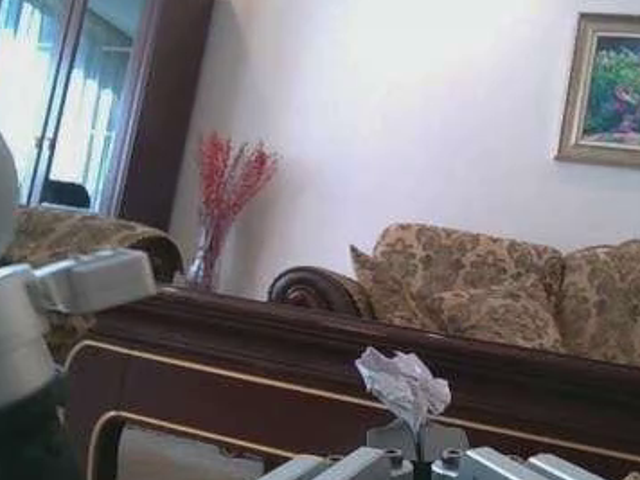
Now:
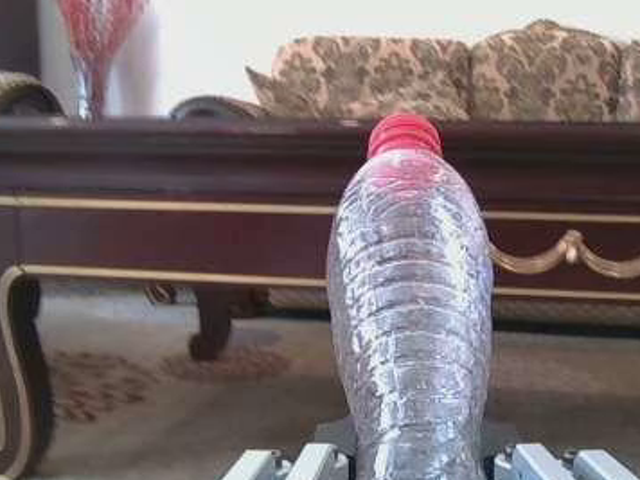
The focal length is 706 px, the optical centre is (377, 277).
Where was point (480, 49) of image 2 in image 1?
[574, 259]
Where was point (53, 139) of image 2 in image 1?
[169, 304]
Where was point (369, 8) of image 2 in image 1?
[474, 206]
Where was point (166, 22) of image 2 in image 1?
[288, 193]
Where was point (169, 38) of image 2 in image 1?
[288, 207]
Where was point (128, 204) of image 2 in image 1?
[225, 372]
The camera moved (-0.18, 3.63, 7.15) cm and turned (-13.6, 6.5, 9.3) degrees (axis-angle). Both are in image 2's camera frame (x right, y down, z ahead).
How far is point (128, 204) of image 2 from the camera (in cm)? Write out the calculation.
In image 1: (225, 372)
Lens distortion: small
Corrected for the turn = (225, 372) rotated by (13.6, -6.5, -9.3) degrees = (145, 235)
Parallax in y = 235 - 204 = 31 px
Pixels from centre = 235 - 277 = -42 px
Depth = (focal length * move down - pixels from centre * move ahead) / parallax = (706 * 3.63 - (-42) * 7.15) / 31 = (2562.78 - (-300.3)) / 31 = 2863.08 / 31 = 92.4 cm
